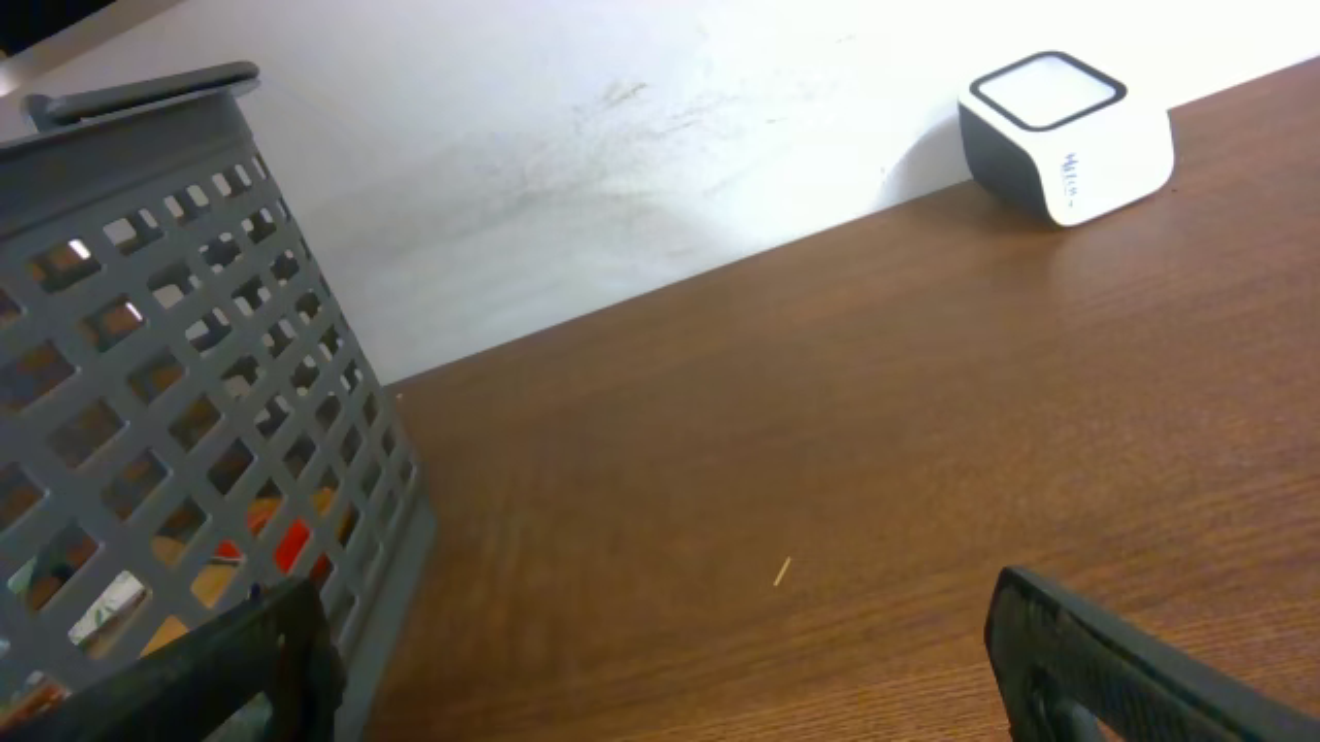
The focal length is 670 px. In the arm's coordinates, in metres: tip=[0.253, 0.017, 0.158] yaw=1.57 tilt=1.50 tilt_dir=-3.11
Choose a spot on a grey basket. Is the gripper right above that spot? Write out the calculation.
Grey basket: pixel (176, 367)
Spot straight below the gripper: below the image
Gap right in the image ≈ -0.197 m
Gap up in the image ≈ 0.159 m
Image right, in the arm's axes = (cos(yaw), sin(yaw)) = (cos(1.57), sin(1.57)) = (0.001, 1.000)
Image up, in the arm's axes = (-sin(yaw), cos(yaw)) = (-1.000, 0.001)
Move = gap right × image right + gap up × image up = -0.197 × (0.001, 1.000) + 0.159 × (-1.000, 0.001) = (-0.159, -0.197) m
Target = tip + move = (0.253, 0.017) + (-0.159, -0.197) = (0.094, -0.180) m
Length of the move = √((-0.159)² + (-0.197)²) = 0.253 m
Lined up (within 0.02 m)? 0.253 ≥ 0.02, so no
